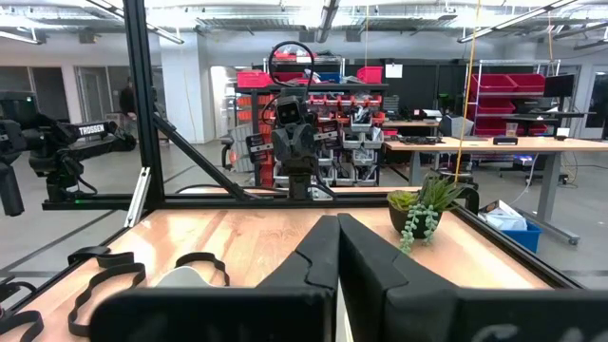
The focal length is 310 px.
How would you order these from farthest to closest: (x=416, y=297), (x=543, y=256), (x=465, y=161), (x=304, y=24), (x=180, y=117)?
(x=180, y=117)
(x=304, y=24)
(x=465, y=161)
(x=543, y=256)
(x=416, y=297)

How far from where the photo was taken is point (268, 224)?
65.3 centimetres

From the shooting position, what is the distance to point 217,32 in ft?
16.031

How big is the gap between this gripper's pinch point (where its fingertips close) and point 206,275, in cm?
41.2

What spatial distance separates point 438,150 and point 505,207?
2.063 ft

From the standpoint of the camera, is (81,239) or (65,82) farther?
(65,82)

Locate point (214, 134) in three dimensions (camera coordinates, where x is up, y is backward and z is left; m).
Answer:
(0.636, -5.156, 1.533)

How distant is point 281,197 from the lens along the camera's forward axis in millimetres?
798

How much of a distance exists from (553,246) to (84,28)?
6.148 m

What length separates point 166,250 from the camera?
0.542 meters

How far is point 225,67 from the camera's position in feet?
16.467

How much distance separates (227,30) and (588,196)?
17.085ft

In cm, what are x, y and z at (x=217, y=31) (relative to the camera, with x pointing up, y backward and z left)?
(224.1, -488.6, 141.4)

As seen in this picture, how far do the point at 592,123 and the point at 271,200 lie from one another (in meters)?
5.460

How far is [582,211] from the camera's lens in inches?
112.42

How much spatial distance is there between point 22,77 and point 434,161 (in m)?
5.909

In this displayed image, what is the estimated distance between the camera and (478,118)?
3.788 metres

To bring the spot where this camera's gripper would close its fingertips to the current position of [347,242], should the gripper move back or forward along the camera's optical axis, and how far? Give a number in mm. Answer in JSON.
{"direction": "back", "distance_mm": 26}

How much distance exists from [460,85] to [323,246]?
14.703 ft

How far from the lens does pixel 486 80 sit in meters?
3.812

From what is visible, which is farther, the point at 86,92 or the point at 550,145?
the point at 86,92

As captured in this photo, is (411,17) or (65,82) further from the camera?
(65,82)

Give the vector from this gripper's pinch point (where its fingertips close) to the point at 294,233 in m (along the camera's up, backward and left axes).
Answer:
(-0.102, -0.501, 0.034)

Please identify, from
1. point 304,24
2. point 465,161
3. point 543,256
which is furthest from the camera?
point 304,24

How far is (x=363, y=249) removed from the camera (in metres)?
0.075

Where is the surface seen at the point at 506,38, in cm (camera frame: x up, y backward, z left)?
(198.1, -451.3, -297.3)

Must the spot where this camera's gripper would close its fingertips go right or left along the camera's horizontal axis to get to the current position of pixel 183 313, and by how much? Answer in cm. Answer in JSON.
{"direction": "left", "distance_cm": 2.4}
